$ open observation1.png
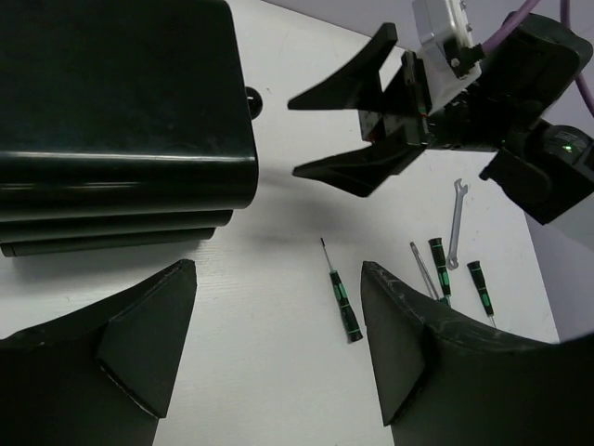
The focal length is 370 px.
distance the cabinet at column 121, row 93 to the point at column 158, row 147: 45 mm
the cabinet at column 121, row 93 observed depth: 249 mm
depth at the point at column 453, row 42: 237 mm
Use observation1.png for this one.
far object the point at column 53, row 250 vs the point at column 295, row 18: The point at column 295, row 18
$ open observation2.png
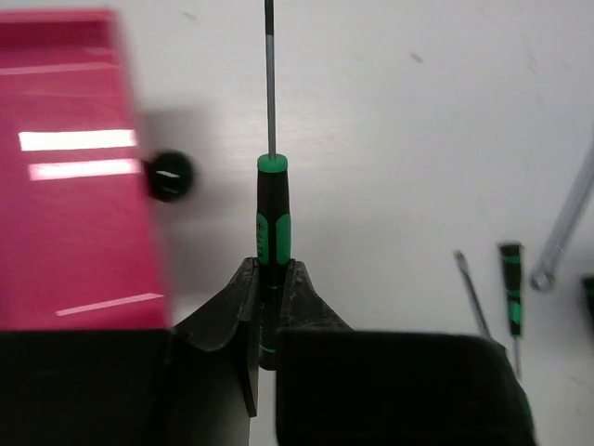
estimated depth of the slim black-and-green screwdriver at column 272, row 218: 128 mm
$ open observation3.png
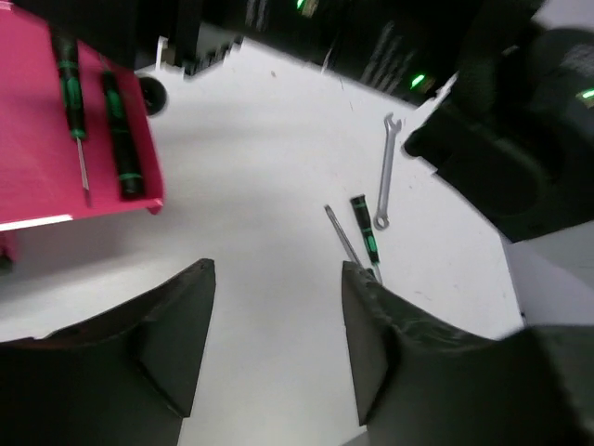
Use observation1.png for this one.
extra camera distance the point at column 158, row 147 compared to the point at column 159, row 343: 142 mm
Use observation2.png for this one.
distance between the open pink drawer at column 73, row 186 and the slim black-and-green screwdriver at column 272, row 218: 144 mm
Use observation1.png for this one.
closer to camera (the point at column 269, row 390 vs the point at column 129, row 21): The point at column 129, row 21
